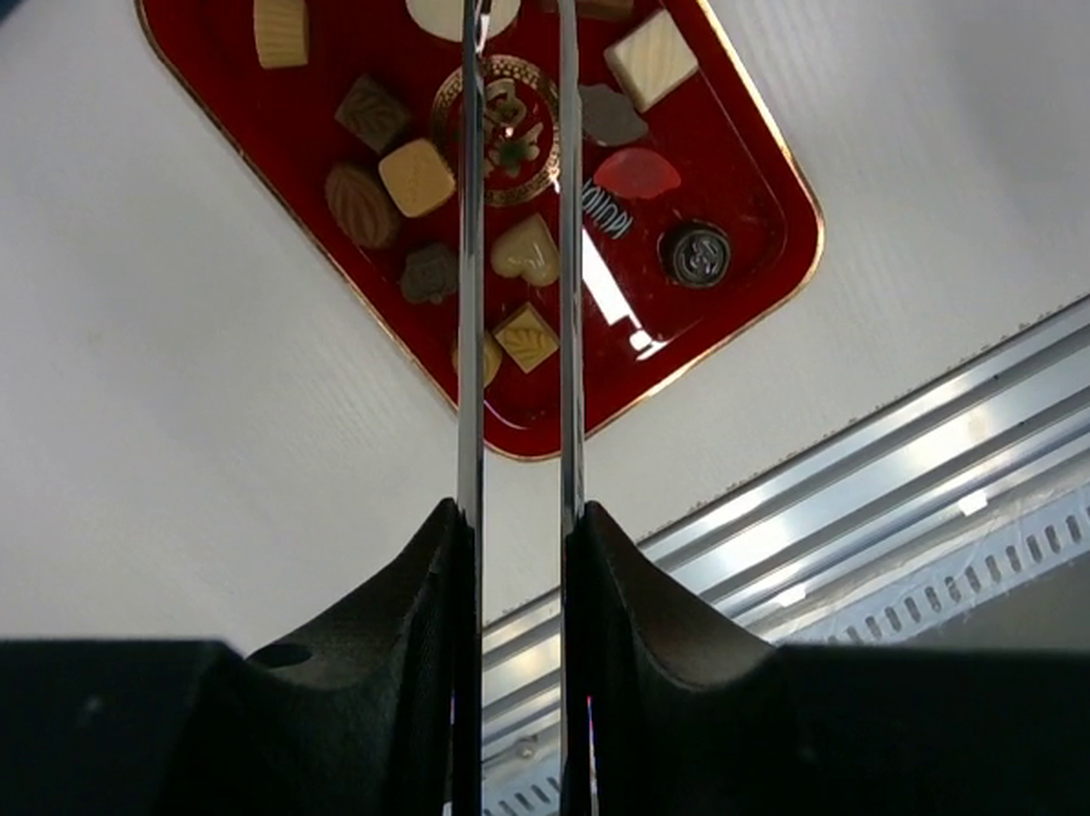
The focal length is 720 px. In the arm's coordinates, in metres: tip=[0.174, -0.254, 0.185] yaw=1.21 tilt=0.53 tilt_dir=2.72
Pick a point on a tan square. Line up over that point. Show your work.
Tan square: at (524, 333)
Where the gripper would land: (510, 348)
Offset right in the image ≈ 0.005 m
Offset up in the image ≈ 0.006 m
Image right, in the arm's axes = (cos(yaw), sin(yaw)) = (cos(1.21), sin(1.21)) = (0.353, 0.936)
Image up, in the arm's axes = (-sin(yaw), cos(yaw)) = (-0.936, 0.353)
Move = offset right × image right + offset up × image up = 0.005 × (0.353, 0.936) + 0.006 × (-0.936, 0.353) = (-0.004, 0.007) m
New position = tip + move = (0.174, -0.254) + (-0.004, 0.007) = (0.170, -0.247) m
Length of the move = √((-0.004)² + 0.007²) = 0.008 m
Lined up already (within 0.02 m)? 0.008 < 0.02, so yes
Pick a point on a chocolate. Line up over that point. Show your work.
Chocolate: at (694, 251)
Where the gripper would land: (510, 348)
Offset right in the image ≈ 0.074 m
Offset up in the image ≈ 0.040 m
Image right, in the arm's axes = (cos(yaw), sin(yaw)) = (cos(1.21), sin(1.21)) = (0.353, 0.936)
Image up, in the arm's axes = (-sin(yaw), cos(yaw)) = (-0.936, 0.353)
Move = offset right × image right + offset up × image up = 0.074 × (0.353, 0.936) + 0.040 × (-0.936, 0.353) = (-0.011, 0.083) m
New position = tip + move = (0.174, -0.254) + (-0.011, 0.083) = (0.163, -0.171) m
Length of the move = √((-0.011)² + 0.083²) = 0.084 m
Lined up already (within 0.02 m)? 0.084 ≥ 0.02, so no
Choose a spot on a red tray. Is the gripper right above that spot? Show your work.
Red tray: at (744, 187)
Where the gripper would land: (510, 348)
Offset right in the image ≈ 0.096 m
Offset up in the image ≈ 0.064 m
Image right, in the arm's axes = (cos(yaw), sin(yaw)) = (cos(1.21), sin(1.21)) = (0.353, 0.936)
Image up, in the arm's axes = (-sin(yaw), cos(yaw)) = (-0.936, 0.353)
Move = offset right × image right + offset up × image up = 0.096 × (0.353, 0.936) + 0.064 × (-0.936, 0.353) = (-0.026, 0.112) m
New position = tip + move = (0.174, -0.254) + (-0.026, 0.112) = (0.148, -0.142) m
Length of the move = √((-0.026)² + 0.112²) = 0.115 m
Lined up (within 0.02 m)? 0.115 ≥ 0.02, so no
